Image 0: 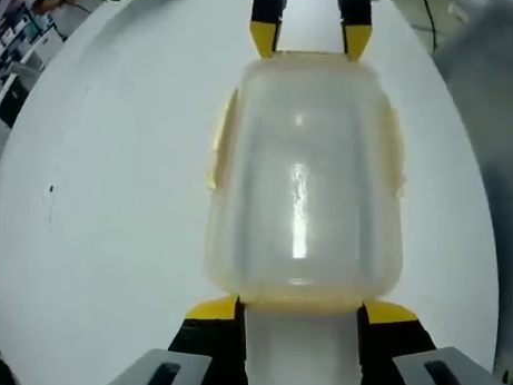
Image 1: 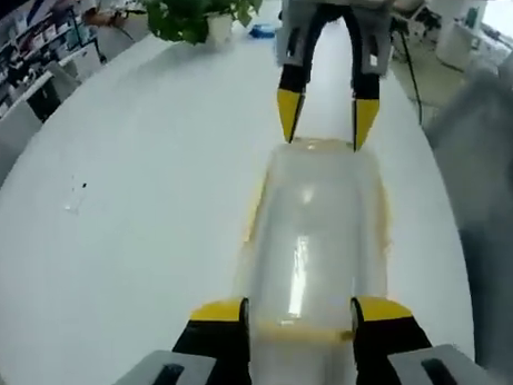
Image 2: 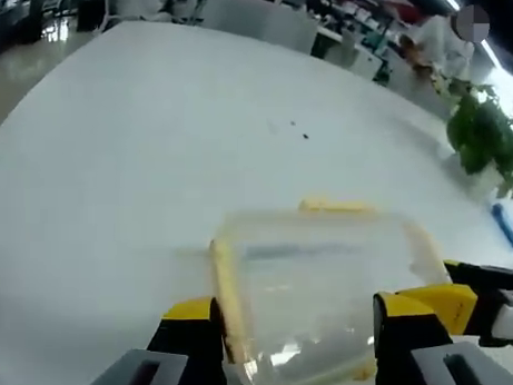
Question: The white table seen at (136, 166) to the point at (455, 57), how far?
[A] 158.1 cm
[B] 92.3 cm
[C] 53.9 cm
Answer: [A]

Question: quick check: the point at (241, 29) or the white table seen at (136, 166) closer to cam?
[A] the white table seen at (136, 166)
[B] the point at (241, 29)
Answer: [A]

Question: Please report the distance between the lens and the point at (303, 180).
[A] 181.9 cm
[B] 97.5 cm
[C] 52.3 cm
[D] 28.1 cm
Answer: [D]

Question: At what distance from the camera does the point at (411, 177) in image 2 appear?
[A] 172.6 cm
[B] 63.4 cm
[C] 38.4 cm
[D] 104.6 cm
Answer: [C]

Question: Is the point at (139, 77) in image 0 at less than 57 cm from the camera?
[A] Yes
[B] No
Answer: [A]

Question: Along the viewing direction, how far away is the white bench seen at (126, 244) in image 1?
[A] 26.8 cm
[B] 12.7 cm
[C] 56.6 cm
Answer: [A]

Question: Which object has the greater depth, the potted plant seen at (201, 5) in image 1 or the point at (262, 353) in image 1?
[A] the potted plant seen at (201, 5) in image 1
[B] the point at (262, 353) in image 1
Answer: [A]

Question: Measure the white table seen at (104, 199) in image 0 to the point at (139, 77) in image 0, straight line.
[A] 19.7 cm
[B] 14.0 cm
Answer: [A]

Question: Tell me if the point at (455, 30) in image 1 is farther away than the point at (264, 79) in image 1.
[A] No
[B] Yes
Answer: [B]

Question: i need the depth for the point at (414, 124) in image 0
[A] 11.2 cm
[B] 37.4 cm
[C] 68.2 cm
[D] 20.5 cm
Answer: [D]

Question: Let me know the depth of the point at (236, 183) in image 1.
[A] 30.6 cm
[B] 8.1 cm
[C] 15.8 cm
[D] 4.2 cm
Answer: [A]

